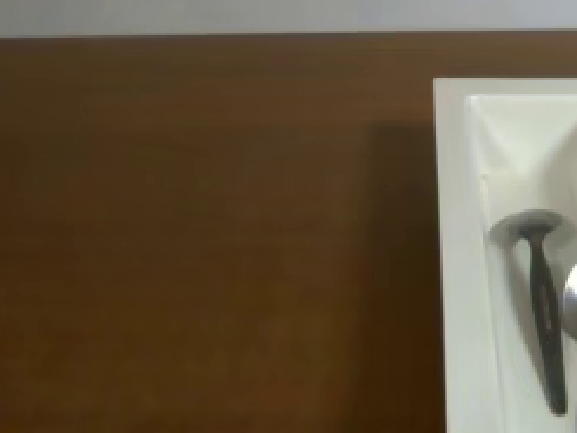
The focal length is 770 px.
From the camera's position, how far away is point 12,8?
64.0 cm

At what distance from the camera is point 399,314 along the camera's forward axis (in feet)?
1.149

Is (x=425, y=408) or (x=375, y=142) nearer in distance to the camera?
(x=425, y=408)

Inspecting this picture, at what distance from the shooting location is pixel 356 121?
494 mm

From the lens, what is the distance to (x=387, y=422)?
0.304m

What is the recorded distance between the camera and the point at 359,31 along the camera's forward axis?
60.8cm

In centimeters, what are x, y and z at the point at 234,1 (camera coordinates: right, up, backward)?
(-4.3, 17.3, -60.8)

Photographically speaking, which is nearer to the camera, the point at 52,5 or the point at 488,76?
the point at 488,76

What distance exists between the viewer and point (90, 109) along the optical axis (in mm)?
545

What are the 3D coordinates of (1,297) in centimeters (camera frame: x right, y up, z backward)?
(-13.8, -3.8, -38.9)

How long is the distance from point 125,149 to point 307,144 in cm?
11.5

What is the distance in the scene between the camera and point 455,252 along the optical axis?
0.986 feet

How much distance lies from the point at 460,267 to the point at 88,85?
1.219 feet

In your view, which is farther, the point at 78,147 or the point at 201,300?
the point at 78,147

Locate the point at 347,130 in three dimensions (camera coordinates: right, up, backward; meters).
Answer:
(0.038, 0.055, -0.487)

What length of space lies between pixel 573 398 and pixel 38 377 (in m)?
0.222

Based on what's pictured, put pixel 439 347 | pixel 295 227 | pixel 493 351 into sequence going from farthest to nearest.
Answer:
pixel 295 227 > pixel 439 347 > pixel 493 351

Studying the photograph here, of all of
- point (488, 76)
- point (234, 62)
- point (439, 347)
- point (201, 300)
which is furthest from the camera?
point (234, 62)

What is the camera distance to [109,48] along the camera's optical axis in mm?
630

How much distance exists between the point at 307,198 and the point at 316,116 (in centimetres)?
9.4

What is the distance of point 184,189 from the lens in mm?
449

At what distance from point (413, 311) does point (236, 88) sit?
0.259 m

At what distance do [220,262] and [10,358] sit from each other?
103 millimetres
